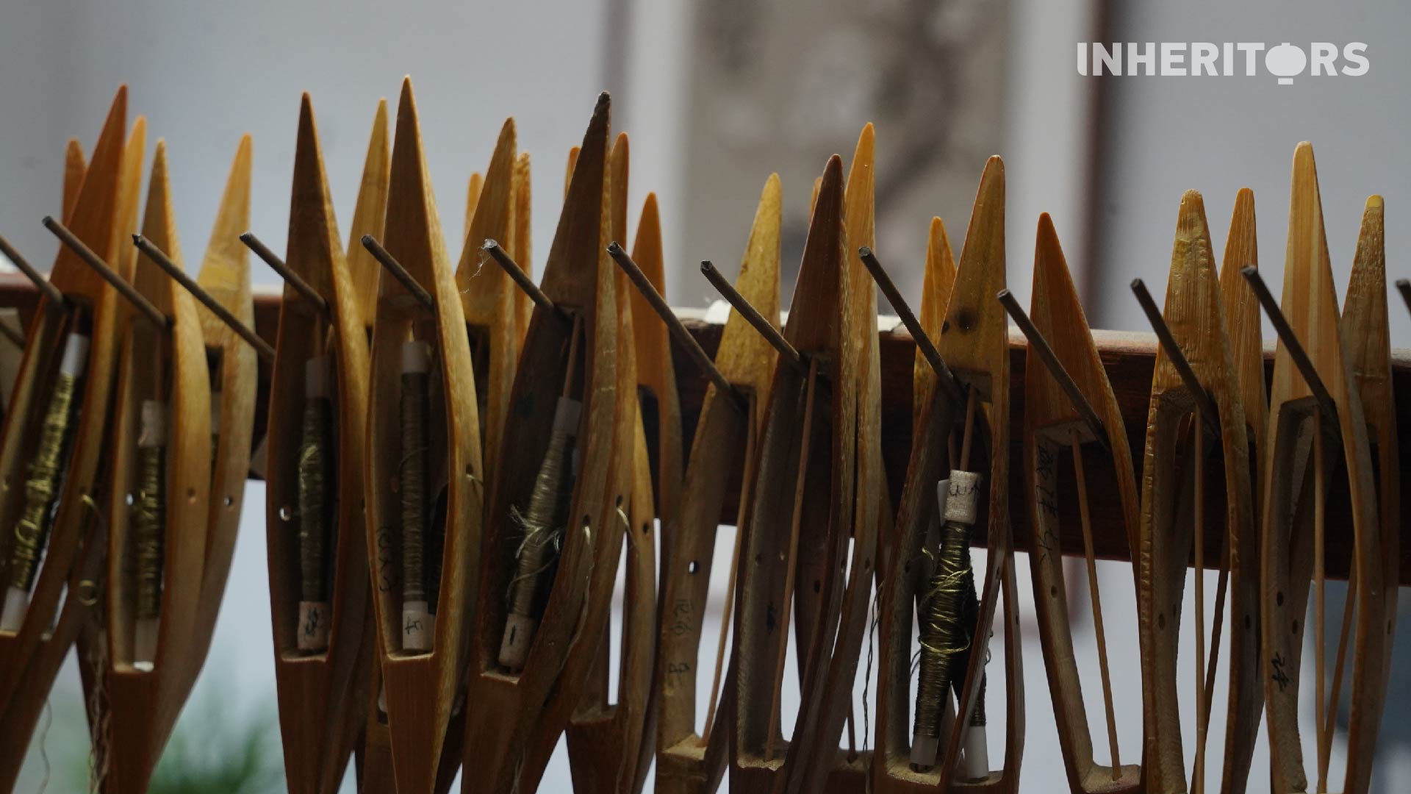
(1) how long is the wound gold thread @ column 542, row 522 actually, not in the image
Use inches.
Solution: Best guess, 4.1 inches.
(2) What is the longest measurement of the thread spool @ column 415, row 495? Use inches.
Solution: Estimated 3.7 inches.
